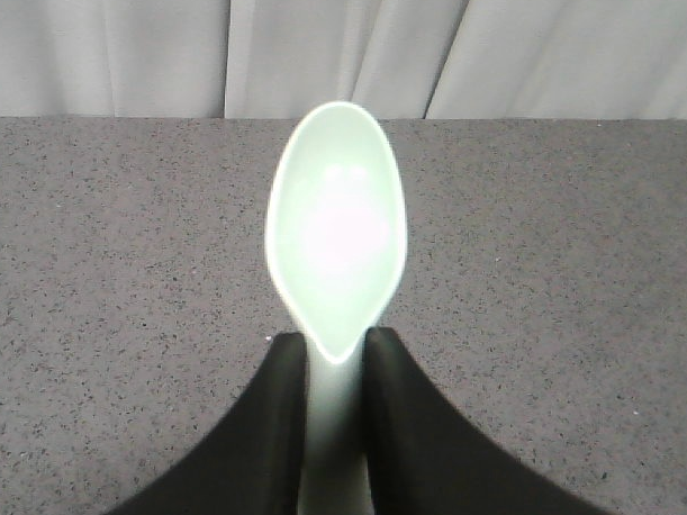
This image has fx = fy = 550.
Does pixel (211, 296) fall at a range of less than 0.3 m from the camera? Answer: No.
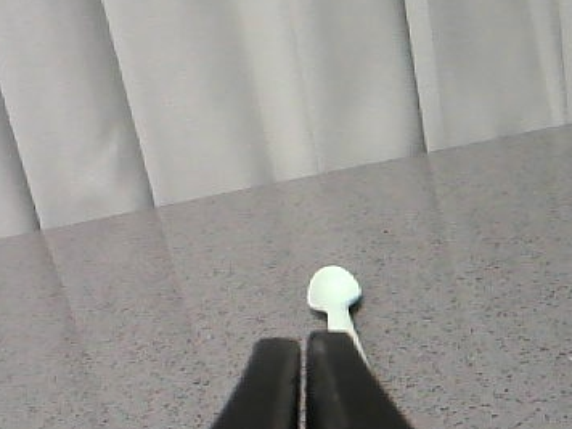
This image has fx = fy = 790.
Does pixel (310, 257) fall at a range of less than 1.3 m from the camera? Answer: Yes.
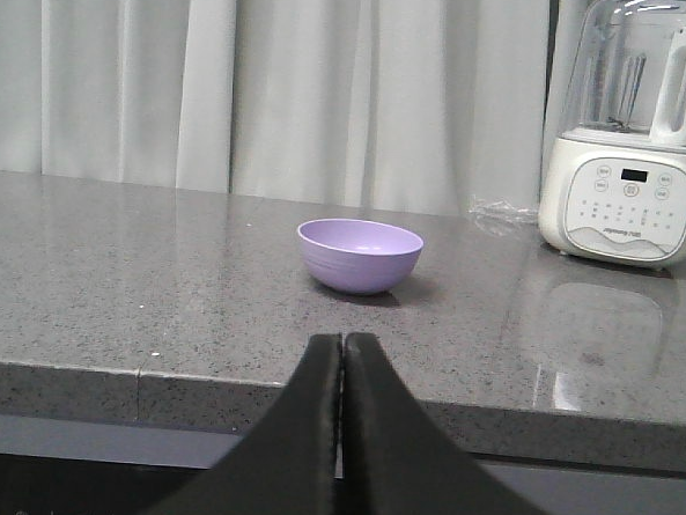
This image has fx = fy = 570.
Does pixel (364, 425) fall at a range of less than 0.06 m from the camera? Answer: No.
